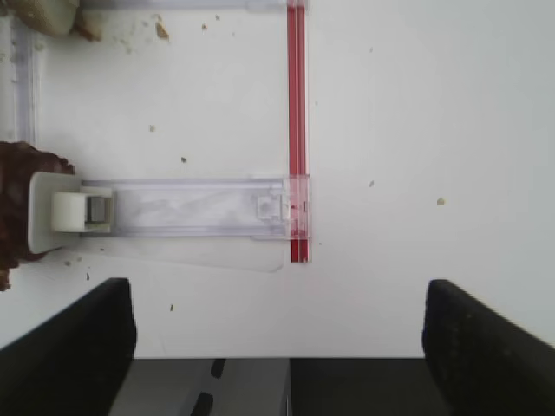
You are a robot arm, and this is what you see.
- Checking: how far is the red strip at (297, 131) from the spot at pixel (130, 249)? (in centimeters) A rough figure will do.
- Approx. 12 cm.
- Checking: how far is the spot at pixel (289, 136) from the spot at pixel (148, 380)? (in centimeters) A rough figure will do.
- Approx. 19 cm.
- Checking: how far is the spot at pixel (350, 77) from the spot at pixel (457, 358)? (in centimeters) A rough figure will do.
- Approx. 19 cm.
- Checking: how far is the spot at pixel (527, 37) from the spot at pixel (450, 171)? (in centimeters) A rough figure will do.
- Approx. 9 cm.
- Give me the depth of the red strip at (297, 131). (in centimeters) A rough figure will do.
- Approx. 26 cm.
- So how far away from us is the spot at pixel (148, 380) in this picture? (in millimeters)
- Approx. 286 mm.
